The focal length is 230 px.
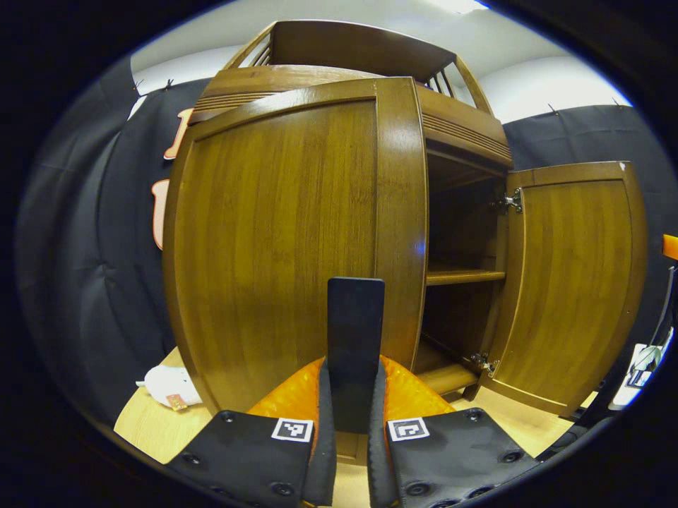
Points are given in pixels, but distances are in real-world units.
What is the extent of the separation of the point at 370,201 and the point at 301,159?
7.2 centimetres

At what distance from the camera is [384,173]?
0.498ft

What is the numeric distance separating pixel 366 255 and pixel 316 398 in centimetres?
11.5

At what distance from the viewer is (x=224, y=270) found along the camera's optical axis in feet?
0.635

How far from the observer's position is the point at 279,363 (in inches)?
7.38

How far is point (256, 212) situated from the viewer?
0.601 feet

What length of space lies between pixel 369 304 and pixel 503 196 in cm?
41.8

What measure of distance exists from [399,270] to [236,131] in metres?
0.217

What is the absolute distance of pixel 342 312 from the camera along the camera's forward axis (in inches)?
4.54

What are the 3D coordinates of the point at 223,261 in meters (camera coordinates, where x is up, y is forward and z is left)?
(-0.008, 0.193, 0.109)

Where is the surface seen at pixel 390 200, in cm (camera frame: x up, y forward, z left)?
(4.3, 15.2, -3.6)

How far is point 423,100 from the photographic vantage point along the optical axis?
0.278 metres

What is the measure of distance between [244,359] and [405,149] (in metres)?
0.262

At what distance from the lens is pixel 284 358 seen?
0.186m

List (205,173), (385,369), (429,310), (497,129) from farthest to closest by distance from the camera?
(429,310) → (497,129) → (205,173) → (385,369)

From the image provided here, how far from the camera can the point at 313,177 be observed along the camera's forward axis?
6.79 inches

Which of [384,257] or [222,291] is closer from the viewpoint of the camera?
[384,257]

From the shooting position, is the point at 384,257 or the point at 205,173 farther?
the point at 205,173

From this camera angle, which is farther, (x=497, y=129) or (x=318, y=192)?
(x=497, y=129)

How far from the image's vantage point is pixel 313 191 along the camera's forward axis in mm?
173

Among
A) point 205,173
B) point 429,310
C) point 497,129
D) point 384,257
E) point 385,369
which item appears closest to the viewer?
point 385,369

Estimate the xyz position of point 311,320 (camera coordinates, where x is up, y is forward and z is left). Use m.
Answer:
(-0.062, 0.178, 0.023)

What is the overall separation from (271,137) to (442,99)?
33.9 centimetres
